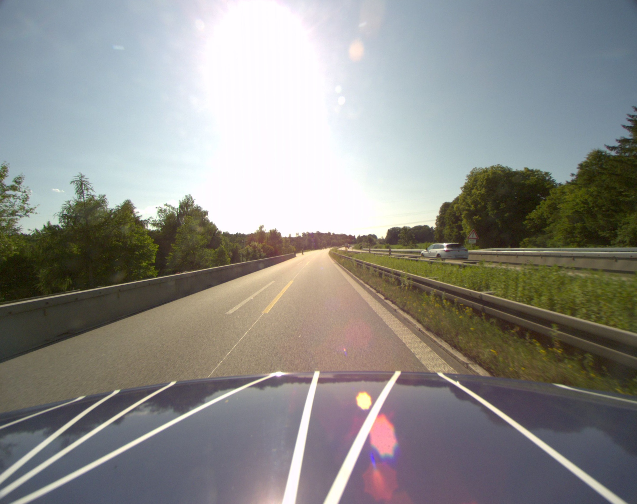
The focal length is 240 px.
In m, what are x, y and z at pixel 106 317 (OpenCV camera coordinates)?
(-4.75, 1.45, 5.31)

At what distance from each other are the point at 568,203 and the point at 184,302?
46.0 m

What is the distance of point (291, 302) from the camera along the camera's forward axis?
24.6 feet

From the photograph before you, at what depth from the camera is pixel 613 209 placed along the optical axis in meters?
28.0

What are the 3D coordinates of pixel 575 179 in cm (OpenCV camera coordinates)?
(3819, -1074, 3584)

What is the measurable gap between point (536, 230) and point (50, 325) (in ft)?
194

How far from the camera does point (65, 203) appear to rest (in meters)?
13.0

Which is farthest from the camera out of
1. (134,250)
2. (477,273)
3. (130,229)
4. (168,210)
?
(168,210)

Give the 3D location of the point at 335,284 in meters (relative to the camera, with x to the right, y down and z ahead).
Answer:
(0.76, 1.47, 10.84)

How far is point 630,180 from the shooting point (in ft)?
78.5

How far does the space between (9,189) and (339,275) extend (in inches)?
541

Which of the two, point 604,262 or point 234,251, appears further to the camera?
point 234,251

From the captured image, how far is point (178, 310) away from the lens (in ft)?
22.5

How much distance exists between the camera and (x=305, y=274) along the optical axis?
1531cm

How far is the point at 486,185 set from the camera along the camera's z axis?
174ft

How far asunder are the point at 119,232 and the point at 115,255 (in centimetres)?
128

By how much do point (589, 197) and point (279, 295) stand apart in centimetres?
3996

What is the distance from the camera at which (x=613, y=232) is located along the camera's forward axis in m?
24.1

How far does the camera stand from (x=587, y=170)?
3325 cm

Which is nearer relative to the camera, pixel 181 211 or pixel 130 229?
pixel 130 229

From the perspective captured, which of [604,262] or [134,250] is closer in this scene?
[604,262]

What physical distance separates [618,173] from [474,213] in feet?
107

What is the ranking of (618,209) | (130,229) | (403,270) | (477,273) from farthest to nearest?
(618,209) → (130,229) → (403,270) → (477,273)
